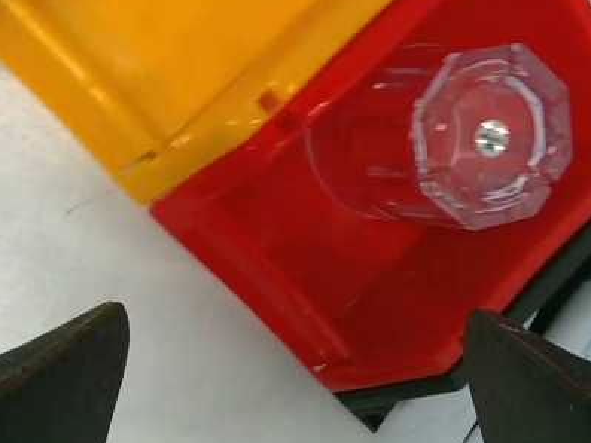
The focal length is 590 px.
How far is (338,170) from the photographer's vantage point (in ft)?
0.913

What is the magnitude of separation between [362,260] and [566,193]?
0.329 feet

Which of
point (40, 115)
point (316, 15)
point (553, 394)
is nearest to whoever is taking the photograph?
point (553, 394)

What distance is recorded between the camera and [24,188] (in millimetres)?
248

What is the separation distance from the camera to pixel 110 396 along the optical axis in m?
0.135

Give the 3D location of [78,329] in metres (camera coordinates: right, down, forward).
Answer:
(-0.044, 0.022, 0.119)

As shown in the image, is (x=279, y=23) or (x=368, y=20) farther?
(x=279, y=23)

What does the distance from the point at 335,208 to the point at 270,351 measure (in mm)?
79

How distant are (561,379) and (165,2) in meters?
0.222

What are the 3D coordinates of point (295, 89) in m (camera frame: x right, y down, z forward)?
(0.000, -0.044, 0.197)

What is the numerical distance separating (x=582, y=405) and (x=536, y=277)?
0.165 metres

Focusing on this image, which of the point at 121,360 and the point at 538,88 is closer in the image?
the point at 121,360

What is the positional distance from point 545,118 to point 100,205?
185mm

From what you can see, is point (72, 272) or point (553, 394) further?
point (72, 272)

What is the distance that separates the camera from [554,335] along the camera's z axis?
1.001 feet

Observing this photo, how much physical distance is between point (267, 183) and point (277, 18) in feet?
0.243

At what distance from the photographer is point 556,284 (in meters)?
0.240

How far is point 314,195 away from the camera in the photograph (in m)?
0.284

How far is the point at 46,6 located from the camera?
0.780 ft

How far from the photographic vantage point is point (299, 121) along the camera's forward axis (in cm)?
19.8

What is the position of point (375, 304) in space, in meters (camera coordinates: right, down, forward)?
(0.039, 0.040, 0.284)

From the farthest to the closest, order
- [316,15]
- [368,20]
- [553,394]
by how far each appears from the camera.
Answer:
[316,15] > [368,20] > [553,394]

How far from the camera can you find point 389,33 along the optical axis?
203mm
